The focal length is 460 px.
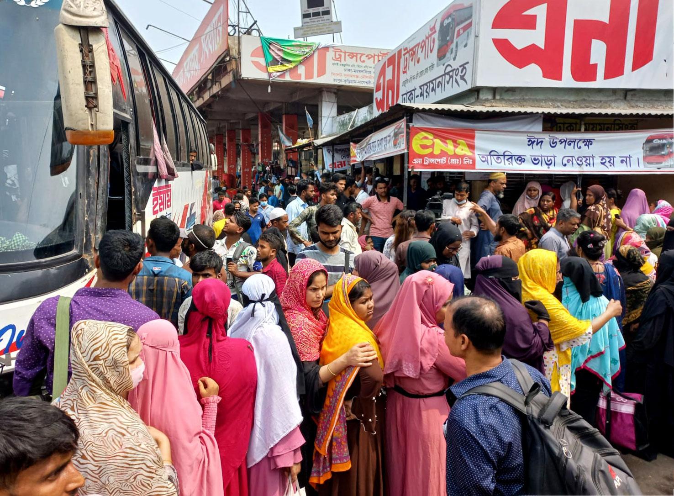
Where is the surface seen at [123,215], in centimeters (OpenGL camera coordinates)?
(-225, 34, -486)

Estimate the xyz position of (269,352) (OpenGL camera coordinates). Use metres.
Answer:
(-0.33, -0.50, -2.23)

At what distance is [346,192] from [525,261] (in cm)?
656

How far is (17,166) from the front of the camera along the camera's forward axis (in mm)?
2611

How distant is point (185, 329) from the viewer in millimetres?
2375

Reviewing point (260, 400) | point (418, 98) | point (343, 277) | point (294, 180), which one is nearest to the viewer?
point (260, 400)

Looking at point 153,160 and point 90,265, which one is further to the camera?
point 153,160

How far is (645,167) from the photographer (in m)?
7.30

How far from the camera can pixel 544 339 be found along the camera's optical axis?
2975 mm

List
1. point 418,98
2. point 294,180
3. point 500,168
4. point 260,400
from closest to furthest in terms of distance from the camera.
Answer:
1. point 260,400
2. point 500,168
3. point 418,98
4. point 294,180

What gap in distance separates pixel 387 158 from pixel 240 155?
18.2 meters

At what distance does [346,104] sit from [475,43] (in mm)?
14118

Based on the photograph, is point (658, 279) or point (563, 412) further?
point (658, 279)

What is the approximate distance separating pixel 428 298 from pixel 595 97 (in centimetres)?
857

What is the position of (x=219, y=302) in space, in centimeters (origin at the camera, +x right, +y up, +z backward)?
(-52, -24, -206)

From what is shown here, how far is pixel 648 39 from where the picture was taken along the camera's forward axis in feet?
28.2

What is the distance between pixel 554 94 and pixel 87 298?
30.6 ft

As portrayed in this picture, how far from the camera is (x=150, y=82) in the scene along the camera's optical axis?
562 cm

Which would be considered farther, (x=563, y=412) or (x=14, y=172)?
(x=14, y=172)

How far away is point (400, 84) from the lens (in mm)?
12008

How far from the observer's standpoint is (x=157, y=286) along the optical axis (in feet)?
10.2

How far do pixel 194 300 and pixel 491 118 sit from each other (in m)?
6.53

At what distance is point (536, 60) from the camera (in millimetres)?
8625
